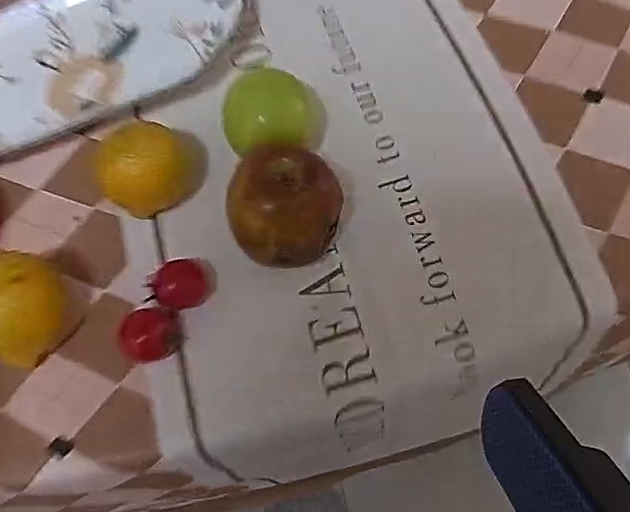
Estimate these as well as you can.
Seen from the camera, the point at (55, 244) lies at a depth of 0.369 meters.
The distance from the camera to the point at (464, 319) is 0.324 meters.
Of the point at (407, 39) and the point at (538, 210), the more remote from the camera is the point at (407, 39).
